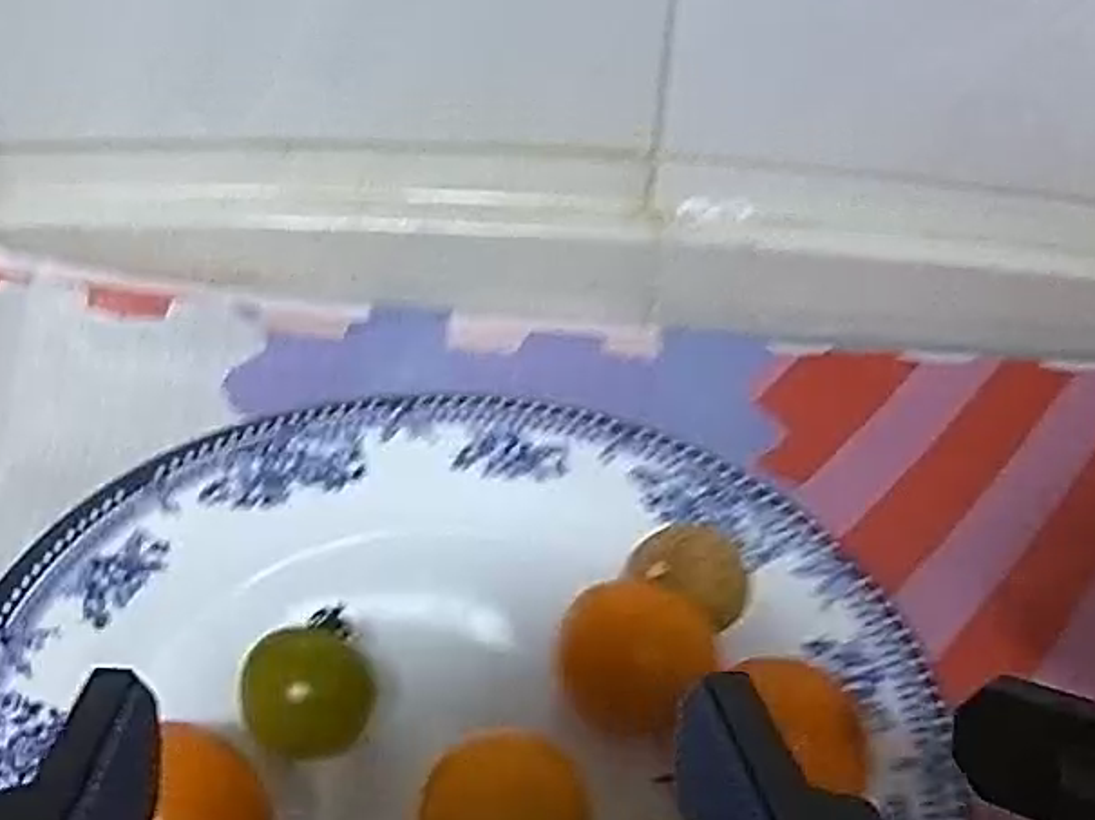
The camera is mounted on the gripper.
[request] How wide is the green tomato at <304, 679> from the gripper's point of view?
[reply] about 2.7 centimetres
[request] Of the two, the patterned cloth at <1079, 449> and the green tomato at <304, 679>, which one is farther back?
[reply] the patterned cloth
